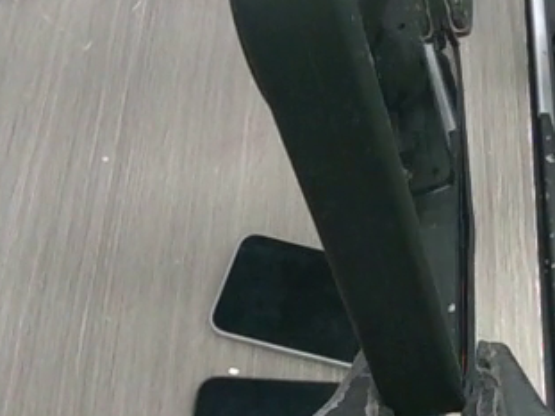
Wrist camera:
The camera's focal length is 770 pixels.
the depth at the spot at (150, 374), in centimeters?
48.1 centimeters
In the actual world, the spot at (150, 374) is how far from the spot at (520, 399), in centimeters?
40.1 centimeters
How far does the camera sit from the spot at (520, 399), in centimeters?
10.2 centimeters
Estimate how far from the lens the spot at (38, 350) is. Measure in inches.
19.5 inches
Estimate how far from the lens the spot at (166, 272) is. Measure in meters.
0.512 meters
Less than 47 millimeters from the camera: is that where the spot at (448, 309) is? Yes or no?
No
